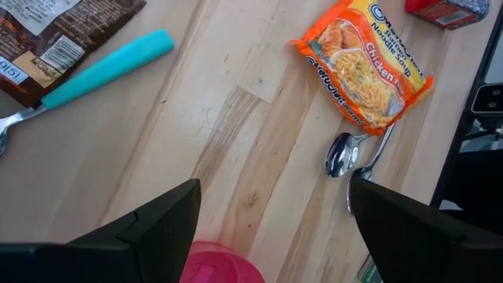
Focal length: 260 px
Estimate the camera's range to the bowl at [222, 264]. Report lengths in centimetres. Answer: 24.6 centimeters
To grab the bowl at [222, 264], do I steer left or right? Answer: left
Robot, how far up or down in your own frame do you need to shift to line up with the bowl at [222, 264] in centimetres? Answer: down by 13.9 centimeters
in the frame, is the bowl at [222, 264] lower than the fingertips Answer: yes
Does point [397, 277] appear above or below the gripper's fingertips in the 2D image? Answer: below
